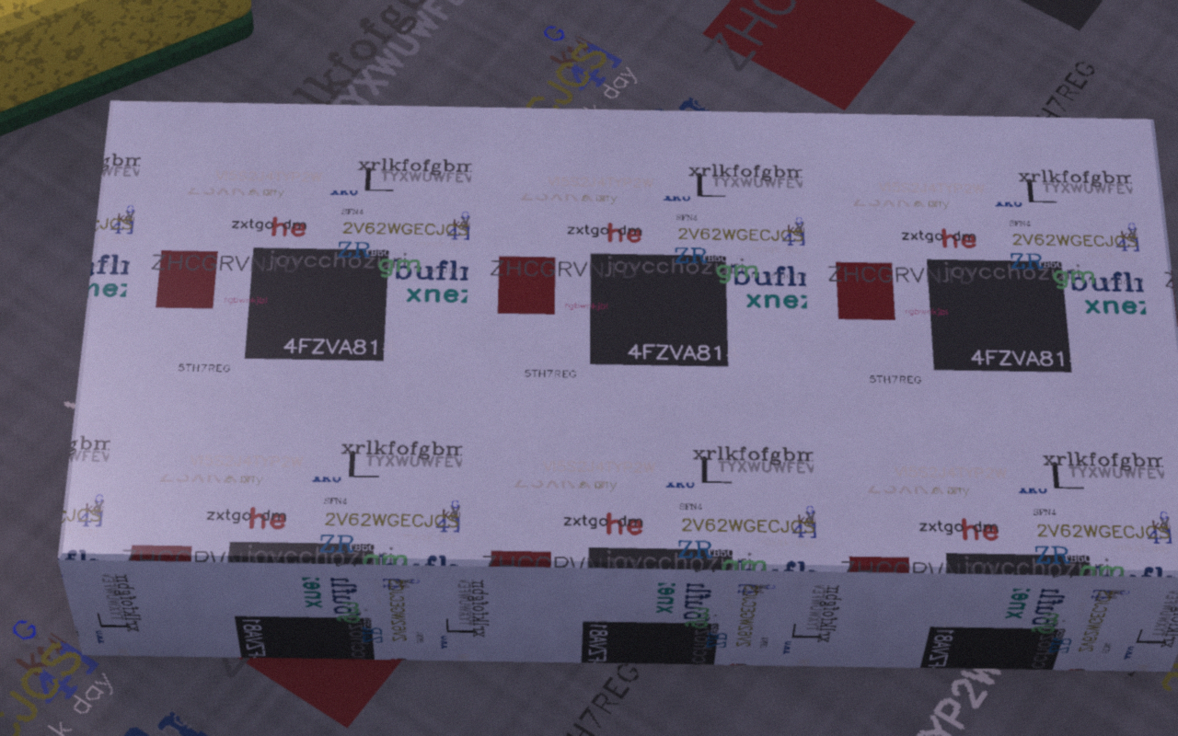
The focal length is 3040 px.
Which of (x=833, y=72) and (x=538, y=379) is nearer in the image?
(x=538, y=379)

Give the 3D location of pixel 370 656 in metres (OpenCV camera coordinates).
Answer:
(-0.037, 0.049, 0.519)

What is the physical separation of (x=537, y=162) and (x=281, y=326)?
56mm

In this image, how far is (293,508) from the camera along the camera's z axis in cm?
49.6

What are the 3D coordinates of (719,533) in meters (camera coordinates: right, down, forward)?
(0.021, 0.027, 0.495)

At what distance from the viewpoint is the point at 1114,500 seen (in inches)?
19.68

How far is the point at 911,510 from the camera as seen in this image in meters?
0.498

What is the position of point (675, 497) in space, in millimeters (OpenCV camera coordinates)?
(14, 21, 499)

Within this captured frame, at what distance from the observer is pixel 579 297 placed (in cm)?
51.9

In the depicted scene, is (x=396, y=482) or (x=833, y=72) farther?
(x=833, y=72)

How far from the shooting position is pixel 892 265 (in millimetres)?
524

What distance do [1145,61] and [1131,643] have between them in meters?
0.136

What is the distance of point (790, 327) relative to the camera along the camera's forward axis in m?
0.517

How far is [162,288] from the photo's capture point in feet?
1.702

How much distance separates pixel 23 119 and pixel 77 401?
0.091 meters

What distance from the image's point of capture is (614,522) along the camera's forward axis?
0.496m

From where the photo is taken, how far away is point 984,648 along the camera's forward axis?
51.5cm

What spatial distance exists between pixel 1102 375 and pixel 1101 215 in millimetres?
33

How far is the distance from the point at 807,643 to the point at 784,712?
0.043 feet
